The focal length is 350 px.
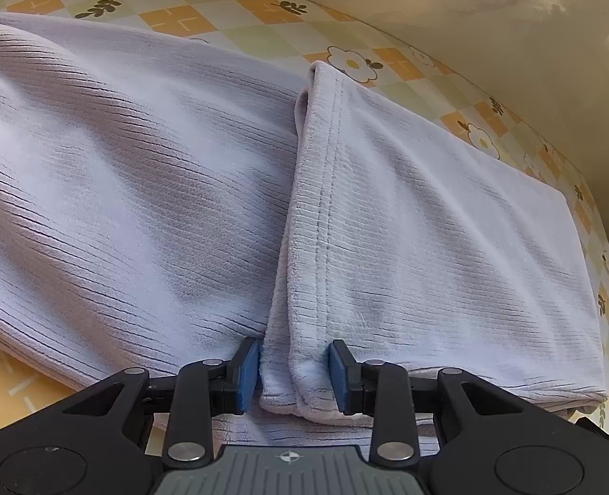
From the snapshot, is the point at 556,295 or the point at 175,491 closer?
the point at 175,491

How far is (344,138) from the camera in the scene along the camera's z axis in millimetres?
188

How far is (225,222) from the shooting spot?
16.7 cm

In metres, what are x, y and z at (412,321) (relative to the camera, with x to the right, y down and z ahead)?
(0.052, 0.035, 0.162)

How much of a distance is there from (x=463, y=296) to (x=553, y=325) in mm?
97

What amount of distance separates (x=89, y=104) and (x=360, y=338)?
17.8 cm

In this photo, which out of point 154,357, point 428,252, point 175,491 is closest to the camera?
point 175,491

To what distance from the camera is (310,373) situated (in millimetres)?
128

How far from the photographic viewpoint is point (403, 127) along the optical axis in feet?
0.744

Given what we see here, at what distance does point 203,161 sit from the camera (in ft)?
0.561

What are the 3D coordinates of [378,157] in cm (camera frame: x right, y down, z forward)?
(4.3, -5.3, 19.8)

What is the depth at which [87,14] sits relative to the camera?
9.10 inches

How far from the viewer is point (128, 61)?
0.630 feet

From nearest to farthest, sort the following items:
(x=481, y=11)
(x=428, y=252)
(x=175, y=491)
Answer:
(x=175, y=491) → (x=428, y=252) → (x=481, y=11)

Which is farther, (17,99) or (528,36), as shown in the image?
(528,36)

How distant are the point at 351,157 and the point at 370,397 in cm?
12.9

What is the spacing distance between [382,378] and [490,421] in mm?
34

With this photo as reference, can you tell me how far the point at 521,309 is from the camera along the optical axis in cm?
19.5

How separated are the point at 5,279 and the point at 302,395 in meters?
0.142

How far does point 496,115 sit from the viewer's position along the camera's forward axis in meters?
0.449

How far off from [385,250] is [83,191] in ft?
0.489

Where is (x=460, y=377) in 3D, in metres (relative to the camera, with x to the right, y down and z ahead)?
(0.044, 0.036, 0.087)
